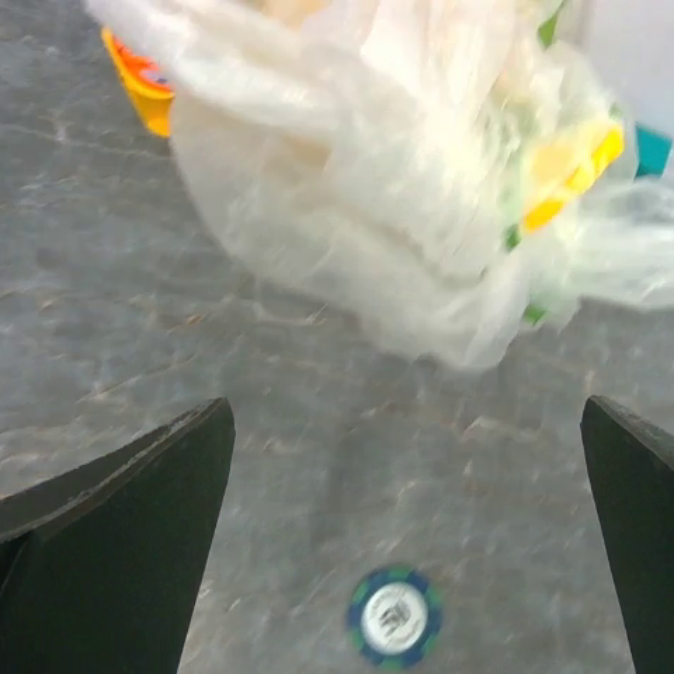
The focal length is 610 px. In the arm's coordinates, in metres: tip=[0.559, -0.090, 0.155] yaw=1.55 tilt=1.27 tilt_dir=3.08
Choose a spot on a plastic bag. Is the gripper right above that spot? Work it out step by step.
Plastic bag: pixel (395, 141)
Going straight down, the gripper lands at: (367, 493)
Offset right in the image ≈ -0.006 m, after correcting for the viewing angle (in raw pixels, the point is right of the landing spot)
Offset up in the image ≈ 0.077 m
Image right, in the arm's axes = (cos(yaw), sin(yaw)) = (cos(1.55), sin(1.55)) = (0.021, 1.000)
Image up, in the arm's axes = (-sin(yaw), cos(yaw)) = (-1.000, 0.021)
Move = offset right × image right + offset up × image up = -0.006 × (0.021, 1.000) + 0.077 × (-1.000, 0.021) = (-0.077, -0.004) m
New position = tip + move = (0.559, -0.090) + (-0.077, -0.004) = (0.482, -0.094) m
Length of the move = √((-0.077)² + (-0.004)²) = 0.077 m
Lined up (within 0.02 m)? 0.077 ≥ 0.02, so no
